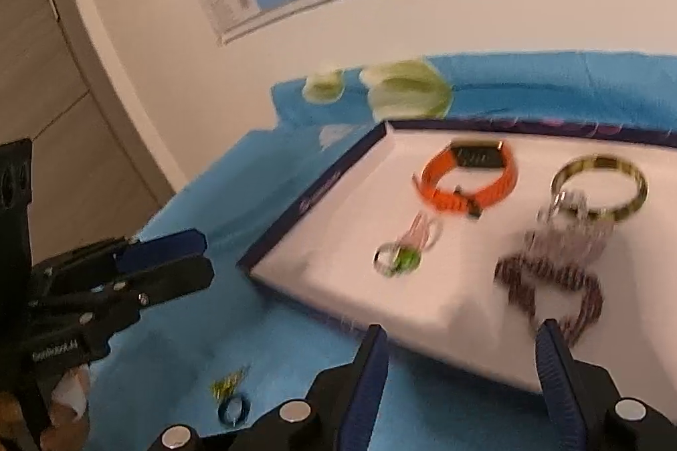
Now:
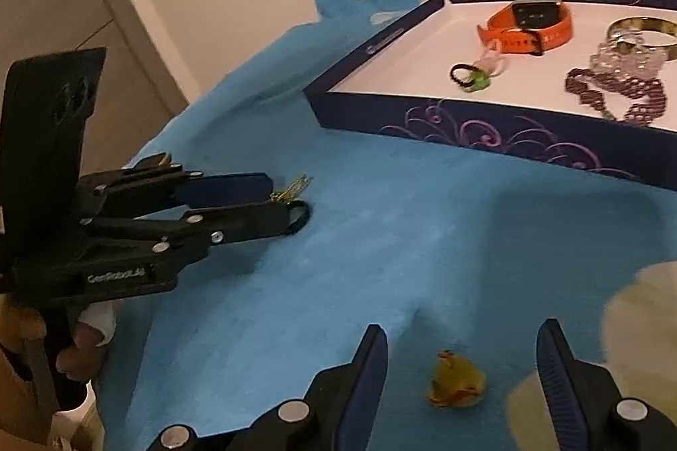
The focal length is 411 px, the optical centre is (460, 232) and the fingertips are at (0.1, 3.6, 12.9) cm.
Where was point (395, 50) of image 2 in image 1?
[329, 202]
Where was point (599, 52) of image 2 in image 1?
[537, 223]
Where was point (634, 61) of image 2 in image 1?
[573, 240]
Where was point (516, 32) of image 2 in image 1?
[449, 194]
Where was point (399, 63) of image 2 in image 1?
[334, 219]
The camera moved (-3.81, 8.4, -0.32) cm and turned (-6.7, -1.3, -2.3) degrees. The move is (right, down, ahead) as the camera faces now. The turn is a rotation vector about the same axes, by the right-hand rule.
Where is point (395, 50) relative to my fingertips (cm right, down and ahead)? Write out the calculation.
Match in image 1: (329, 202)
Lens distortion: too large to triangulate
Depth ≈ 31.2 cm
Right of the camera ≈ -5.4 cm
Down from the camera ≈ -15.0 cm
From the fingertips = (right, down, depth) - fingertips = (-5.4, -15.0, 31.2) - (0.1, 3.6, 12.9) = (-5.5, -18.6, 18.3) cm
Between the fingers? no
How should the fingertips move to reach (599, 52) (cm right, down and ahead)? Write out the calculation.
Match in image 1: (537, 223)
Lens distortion: too large to triangulate
Depth ≈ 23.5 cm
Right of the camera ≈ 8.9 cm
Down from the camera ≈ -11.6 cm
From the fingertips = (right, down, depth) - fingertips = (8.9, -11.6, 23.5) - (0.1, 3.6, 12.9) = (8.8, -15.2, 10.6) cm
Between the fingers? no
